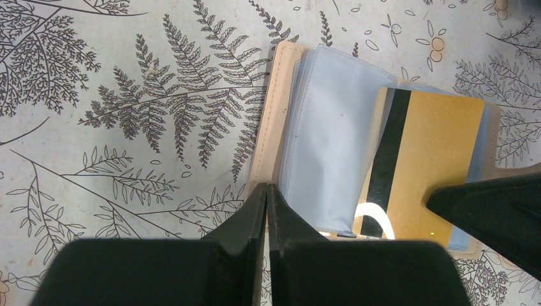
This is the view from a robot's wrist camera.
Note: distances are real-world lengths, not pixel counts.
Q: Judging from the image, how far is pixel (418, 222) from pixel (312, 28)? No need to be exact.
A: 0.13 m
Q: Not the pixel distance, the real one: how far is pixel (467, 75) from pixel (433, 143)? No need to be exact.
A: 0.07 m
Q: distance from camera to pixel (424, 176)? No need to be exact.
A: 0.15 m
Q: Let me know whether pixel (312, 28) is farther from the camera than 0.1 m.
A: yes
Q: How far does pixel (3, 173) lie from the point of view of this shot? No need to be exact.
A: 0.13 m
Q: How far is pixel (140, 227) from me, looking through this camera? No need to be exact.
A: 0.14 m
